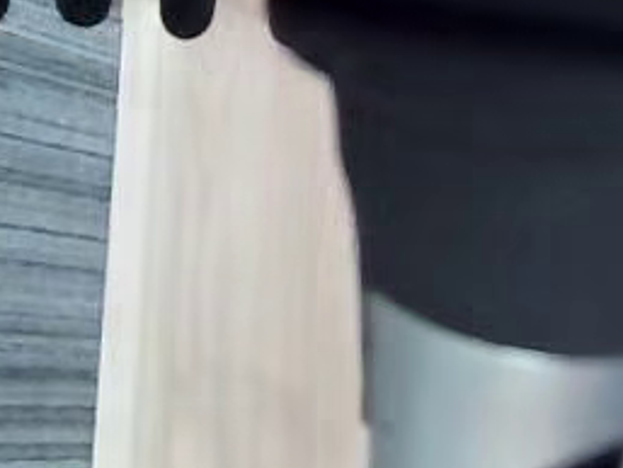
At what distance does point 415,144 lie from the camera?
4.9cm

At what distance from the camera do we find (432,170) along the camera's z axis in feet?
0.16

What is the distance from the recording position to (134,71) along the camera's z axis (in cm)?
52.1

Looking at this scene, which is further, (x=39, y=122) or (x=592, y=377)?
(x=39, y=122)

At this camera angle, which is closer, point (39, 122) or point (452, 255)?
point (452, 255)

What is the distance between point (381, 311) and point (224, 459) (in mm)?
455

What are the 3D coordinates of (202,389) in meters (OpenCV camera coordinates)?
(-0.072, 0.100, 0.480)

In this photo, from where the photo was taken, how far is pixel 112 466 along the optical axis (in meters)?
0.47

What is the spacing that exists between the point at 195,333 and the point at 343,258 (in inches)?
5.89

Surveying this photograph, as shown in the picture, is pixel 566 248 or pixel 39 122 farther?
pixel 39 122

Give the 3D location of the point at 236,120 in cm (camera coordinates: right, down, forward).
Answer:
(-5.4, -8.3, 52.3)

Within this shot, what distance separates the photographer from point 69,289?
48.8cm

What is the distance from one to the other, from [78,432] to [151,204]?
160 millimetres

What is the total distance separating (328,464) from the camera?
54.5 centimetres

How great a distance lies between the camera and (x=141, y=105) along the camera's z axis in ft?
1.68

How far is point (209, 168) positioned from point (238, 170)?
2.5 cm

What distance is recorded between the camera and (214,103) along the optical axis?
51.2 centimetres

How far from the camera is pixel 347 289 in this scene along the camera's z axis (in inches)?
22.83

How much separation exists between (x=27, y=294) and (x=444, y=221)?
1.513 feet

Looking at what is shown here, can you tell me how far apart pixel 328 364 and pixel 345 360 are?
1.7cm

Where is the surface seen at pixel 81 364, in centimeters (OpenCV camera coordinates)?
(-15.7, 8.9, 48.9)
